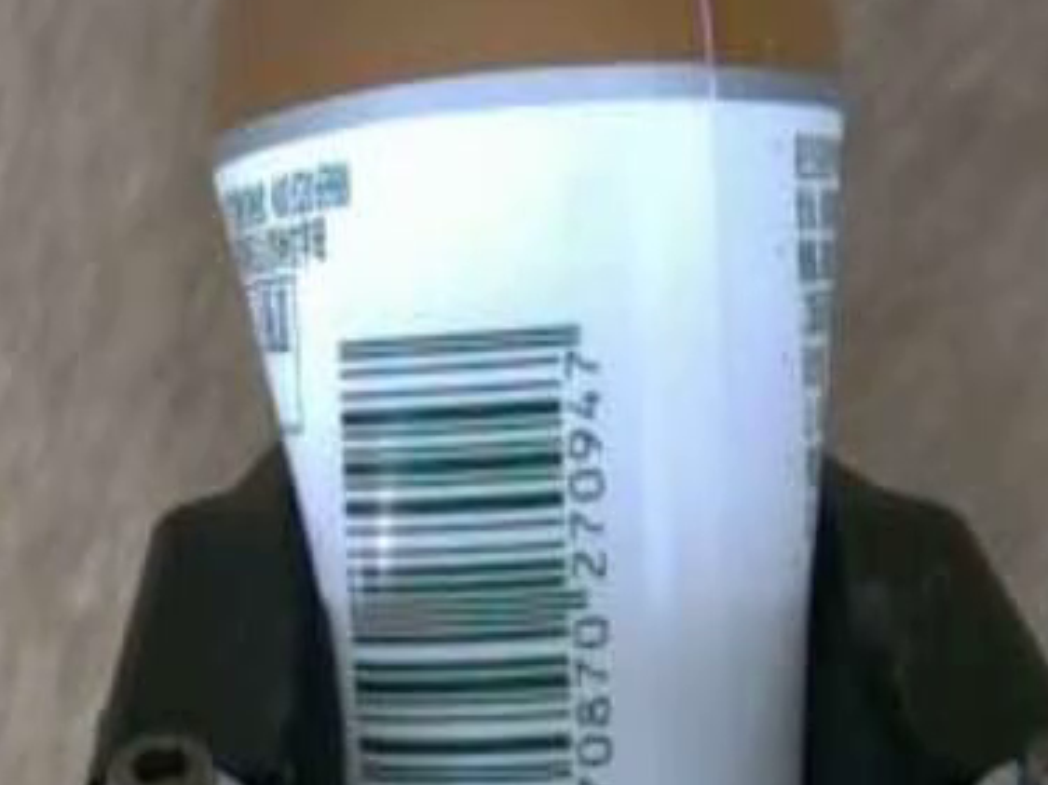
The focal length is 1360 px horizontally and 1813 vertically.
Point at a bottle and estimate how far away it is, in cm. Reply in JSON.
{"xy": [529, 113], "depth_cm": 9.4}
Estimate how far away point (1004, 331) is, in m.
0.149
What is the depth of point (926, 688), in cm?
9.7
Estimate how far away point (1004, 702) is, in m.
0.096
